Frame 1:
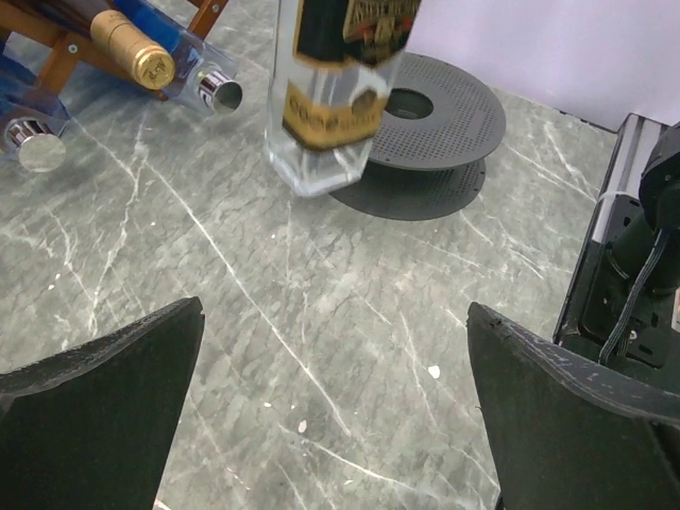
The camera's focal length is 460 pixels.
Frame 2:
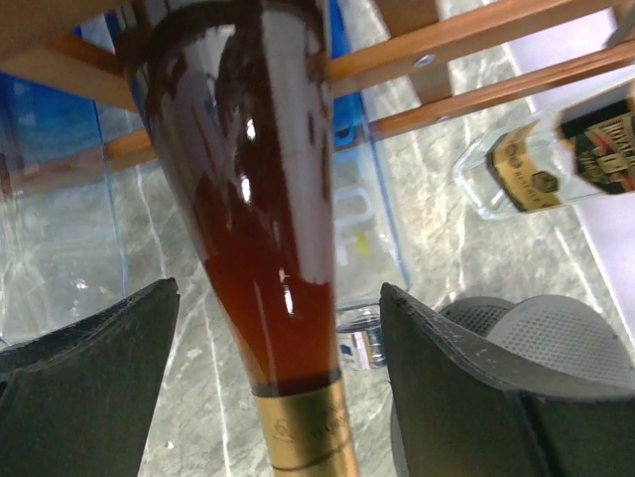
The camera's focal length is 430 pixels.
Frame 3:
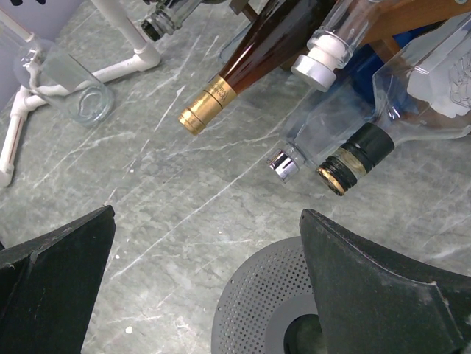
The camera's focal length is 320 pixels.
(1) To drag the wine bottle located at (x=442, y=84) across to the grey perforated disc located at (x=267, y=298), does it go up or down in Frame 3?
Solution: down
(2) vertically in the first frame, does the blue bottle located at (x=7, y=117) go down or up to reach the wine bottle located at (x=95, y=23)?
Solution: up
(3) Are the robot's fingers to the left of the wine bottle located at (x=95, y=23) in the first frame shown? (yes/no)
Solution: No.
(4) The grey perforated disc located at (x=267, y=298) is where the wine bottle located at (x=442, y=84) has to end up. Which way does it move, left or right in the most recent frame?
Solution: left
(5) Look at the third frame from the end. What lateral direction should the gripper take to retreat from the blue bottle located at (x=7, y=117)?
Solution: right
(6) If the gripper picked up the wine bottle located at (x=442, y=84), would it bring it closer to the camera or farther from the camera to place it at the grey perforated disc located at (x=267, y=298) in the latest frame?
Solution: farther
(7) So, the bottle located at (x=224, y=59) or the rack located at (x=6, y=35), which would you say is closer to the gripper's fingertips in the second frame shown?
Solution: bottle
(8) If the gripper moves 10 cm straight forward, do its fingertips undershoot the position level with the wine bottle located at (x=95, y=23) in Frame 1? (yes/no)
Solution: Yes.
